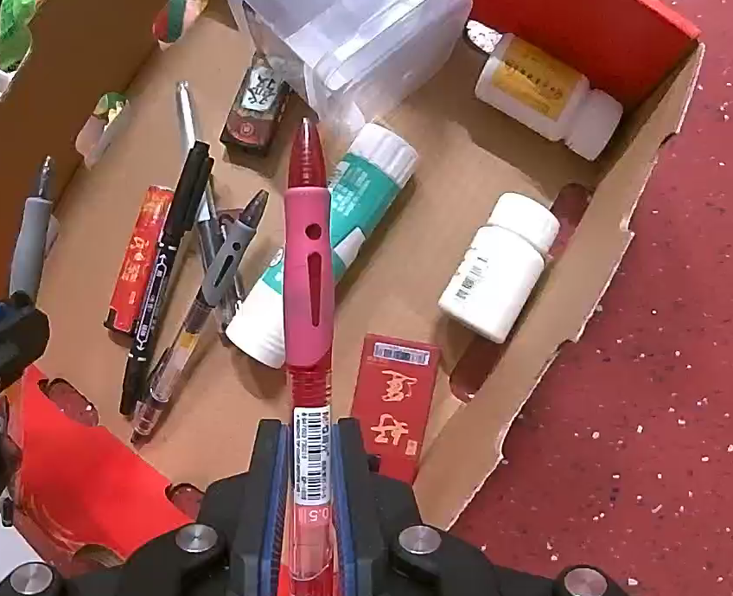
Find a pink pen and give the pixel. (308,261)
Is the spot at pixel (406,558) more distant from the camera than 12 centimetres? No
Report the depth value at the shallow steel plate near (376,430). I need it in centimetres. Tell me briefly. This photo doesn't show any shallow steel plate.
